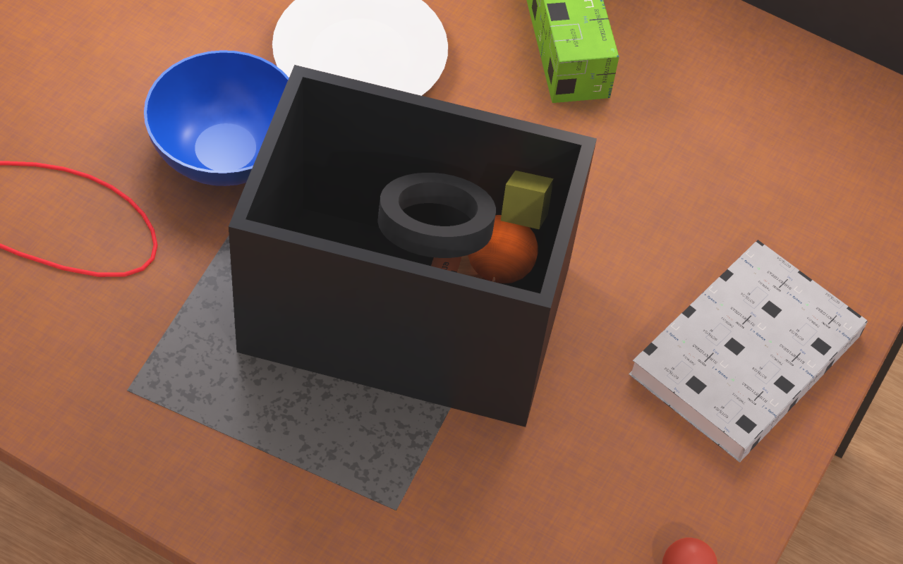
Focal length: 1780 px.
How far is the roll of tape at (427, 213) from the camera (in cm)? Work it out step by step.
Real size ≈ 10.9 cm
Opposite edges: (379, 208), (493, 222)
Size in pixels = √((493 - 379)² + (222 - 208)²) = 115 px
Distance from the camera = focal length · real size / size in pixels = 1780 · 10.9 / 115 = 168.7 cm
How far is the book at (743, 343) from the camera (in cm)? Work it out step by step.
Real size ≈ 14.7 cm
Opposite edges: (697, 299), (801, 397)
Size in pixels = √((801 - 697)² + (397 - 299)²) = 143 px
Distance from the camera = focal length · real size / size in pixels = 1780 · 14.7 / 143 = 183.0 cm
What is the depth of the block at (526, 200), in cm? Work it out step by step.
Real size ≈ 5.1 cm
Opposite edges: (521, 225), (532, 174)
Size in pixels = √((532 - 521)² + (225 - 174)²) = 52 px
Distance from the camera = focal length · real size / size in pixels = 1780 · 5.1 / 52 = 174.6 cm
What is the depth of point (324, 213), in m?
1.892
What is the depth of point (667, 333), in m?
1.810
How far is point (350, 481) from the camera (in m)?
1.725
